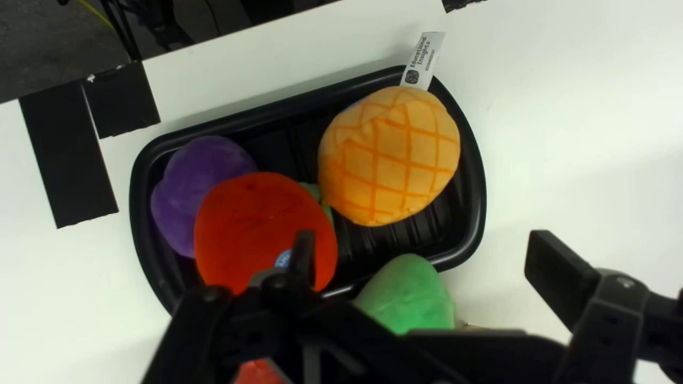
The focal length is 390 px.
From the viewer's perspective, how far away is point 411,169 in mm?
223

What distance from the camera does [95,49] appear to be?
1.13 m

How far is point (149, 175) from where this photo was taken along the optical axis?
0.28 m

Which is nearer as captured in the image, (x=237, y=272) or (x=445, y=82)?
(x=237, y=272)

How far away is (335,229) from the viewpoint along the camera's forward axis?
0.983 feet

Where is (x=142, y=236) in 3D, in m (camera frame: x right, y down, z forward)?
(-0.140, 0.031, 0.275)

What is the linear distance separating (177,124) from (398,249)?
0.20 metres

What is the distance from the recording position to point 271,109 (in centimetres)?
28.2

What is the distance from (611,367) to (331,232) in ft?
0.48

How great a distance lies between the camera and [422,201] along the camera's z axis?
239 mm

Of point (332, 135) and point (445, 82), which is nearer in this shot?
point (332, 135)

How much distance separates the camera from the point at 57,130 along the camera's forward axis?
30.8 cm

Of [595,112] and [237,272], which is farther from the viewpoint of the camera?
[595,112]

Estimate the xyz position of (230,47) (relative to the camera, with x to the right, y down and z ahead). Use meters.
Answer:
(-0.089, -0.115, 0.309)

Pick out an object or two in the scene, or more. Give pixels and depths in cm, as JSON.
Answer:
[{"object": "orange pineapple plush", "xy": [389, 154], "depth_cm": 22.0}, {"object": "red round plush", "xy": [261, 223], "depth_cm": 19.1}, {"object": "purple plush", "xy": [200, 176], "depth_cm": 24.2}]

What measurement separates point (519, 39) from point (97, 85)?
13.20 inches

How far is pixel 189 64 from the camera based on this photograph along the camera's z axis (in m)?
0.31
